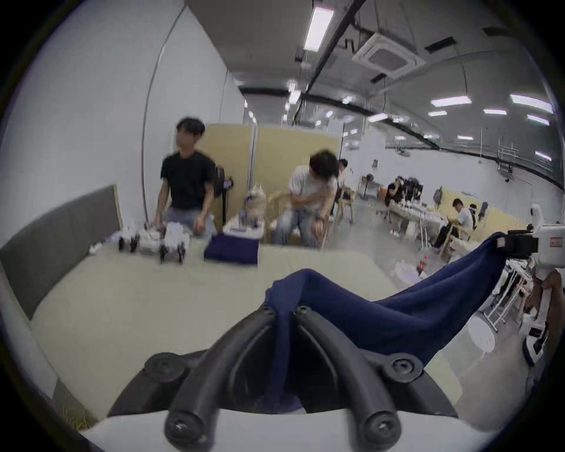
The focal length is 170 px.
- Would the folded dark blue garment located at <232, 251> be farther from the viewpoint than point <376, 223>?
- no
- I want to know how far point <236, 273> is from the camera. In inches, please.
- Depth: 31.7 inches.
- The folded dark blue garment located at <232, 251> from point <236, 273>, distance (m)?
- The distance is about 0.143 metres.
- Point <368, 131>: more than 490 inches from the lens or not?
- no
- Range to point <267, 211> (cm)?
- Somewhere near 154.8 centimetres.
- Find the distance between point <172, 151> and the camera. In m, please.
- Roughly 1.645 metres from the viewpoint.
